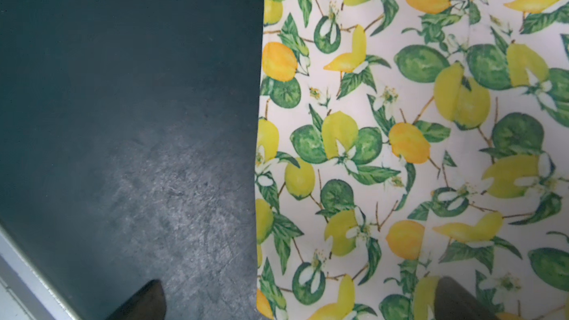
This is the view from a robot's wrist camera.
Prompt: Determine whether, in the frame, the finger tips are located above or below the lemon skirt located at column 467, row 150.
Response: The finger tips appear below the lemon skirt located at column 467, row 150 in the frame.

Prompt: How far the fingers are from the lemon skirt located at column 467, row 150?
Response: 4.7 inches away.

